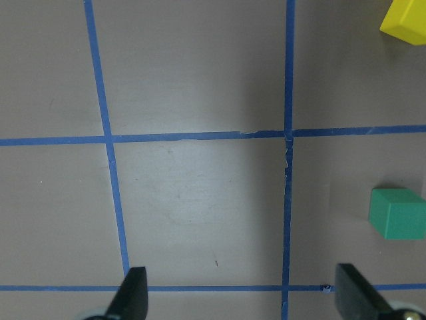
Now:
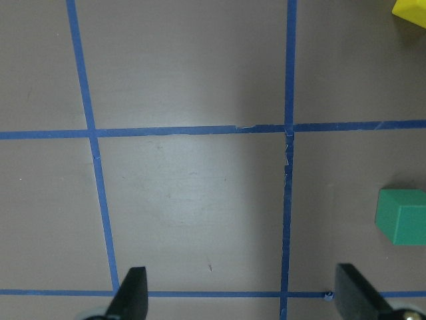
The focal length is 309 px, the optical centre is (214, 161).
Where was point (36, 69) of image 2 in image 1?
[58, 81]
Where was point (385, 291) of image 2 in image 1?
[380, 283]
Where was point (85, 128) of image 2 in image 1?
[102, 134]
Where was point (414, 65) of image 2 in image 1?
[400, 76]
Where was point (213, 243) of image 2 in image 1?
[219, 240]
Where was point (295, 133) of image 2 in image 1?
[294, 138]
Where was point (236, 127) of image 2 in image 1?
[240, 133]
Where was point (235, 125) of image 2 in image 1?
[239, 130]
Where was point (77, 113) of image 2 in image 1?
[95, 120]
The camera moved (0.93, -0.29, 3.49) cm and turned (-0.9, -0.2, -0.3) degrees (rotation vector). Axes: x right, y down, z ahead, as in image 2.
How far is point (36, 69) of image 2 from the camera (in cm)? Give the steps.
Same point in image 1: (58, 81)
Lens distortion: small
Corrected for the turn = (58, 81) rotated by (0.9, 0.2, 0.3) degrees = (59, 75)
Parallax in x = 59 − 36 = 23 px
Pixels from centre = 59 − 214 = -155 px
Depth = (focal length × move right − pixels from centre × move ahead) ÷ parallax = (309 × 0.93 − (-155) × 3.49) ÷ 23 = (287.37 − (-540.95)) ÷ 23 = 828.32 ÷ 23 = 36.0 cm
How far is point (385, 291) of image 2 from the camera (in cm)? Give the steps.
Same point in image 1: (380, 283)
Lens distortion: small
Corrected for the turn = (380, 283) rotated by (0.9, 0.2, 0.3) degrees = (380, 279)
Parallax in y = 279 − 291 = -12 px
Pixels from centre = 279 − 161 = 118 px
Depth = (focal length × move down − pixels from centre × move ahead) ÷ parallax = (309 × (-0.29) − 118 × 3.49) ÷ (-12) = (-89.61 − 411.82) ÷ (-12) = -501.43 ÷ (-12) = 41.8 cm
